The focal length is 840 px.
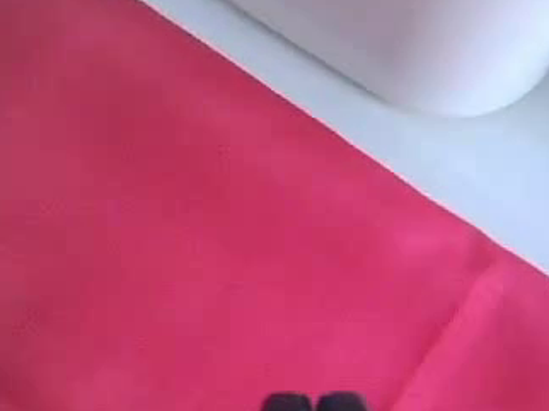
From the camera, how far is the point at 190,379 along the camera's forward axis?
0.28 m

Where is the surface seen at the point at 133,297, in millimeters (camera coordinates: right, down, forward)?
(-48, 32, 290)

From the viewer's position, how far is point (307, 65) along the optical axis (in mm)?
333

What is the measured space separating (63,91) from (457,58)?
147 mm

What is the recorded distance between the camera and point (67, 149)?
0.31 meters

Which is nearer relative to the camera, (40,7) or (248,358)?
(248,358)

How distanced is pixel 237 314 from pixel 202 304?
0.042 feet

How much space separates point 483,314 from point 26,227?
6.38 inches

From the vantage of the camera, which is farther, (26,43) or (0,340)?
(26,43)

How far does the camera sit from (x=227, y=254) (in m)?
0.30

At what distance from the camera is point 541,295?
287 mm

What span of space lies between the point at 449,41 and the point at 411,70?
25 mm

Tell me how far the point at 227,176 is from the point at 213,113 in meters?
0.03

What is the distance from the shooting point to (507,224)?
307mm

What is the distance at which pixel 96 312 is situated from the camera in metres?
0.29

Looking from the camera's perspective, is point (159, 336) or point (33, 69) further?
point (33, 69)

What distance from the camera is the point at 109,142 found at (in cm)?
31.4

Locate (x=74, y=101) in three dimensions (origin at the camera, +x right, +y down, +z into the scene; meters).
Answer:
(-0.075, -0.039, 0.321)

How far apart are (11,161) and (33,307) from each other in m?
0.06

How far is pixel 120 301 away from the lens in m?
0.29

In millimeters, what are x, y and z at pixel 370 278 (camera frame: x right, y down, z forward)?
(34, 26, 292)
